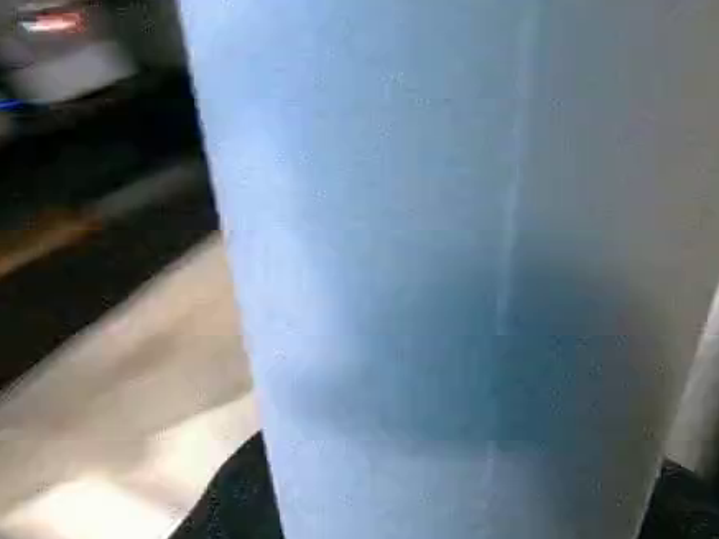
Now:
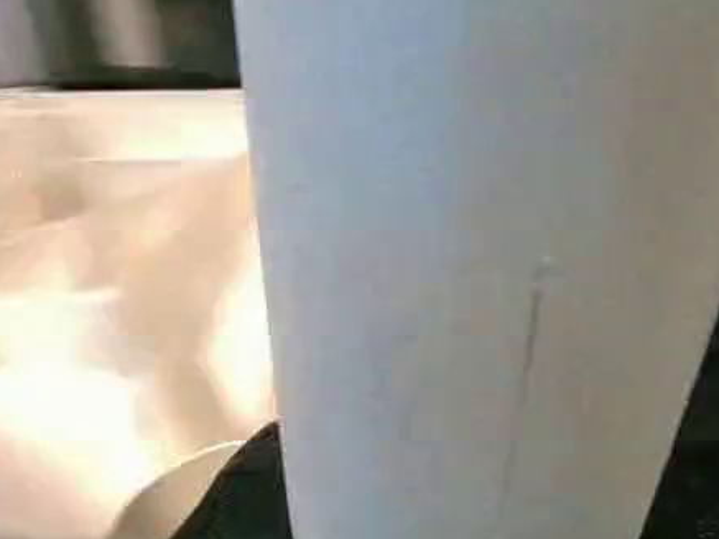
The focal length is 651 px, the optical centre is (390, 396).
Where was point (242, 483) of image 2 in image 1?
on the gripper
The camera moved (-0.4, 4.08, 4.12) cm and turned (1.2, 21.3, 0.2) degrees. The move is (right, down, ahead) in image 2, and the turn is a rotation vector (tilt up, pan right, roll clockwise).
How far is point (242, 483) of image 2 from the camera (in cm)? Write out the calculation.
Match in image 1: it moves with the camera, so can't triangulate
Depth ~ 7.8 cm
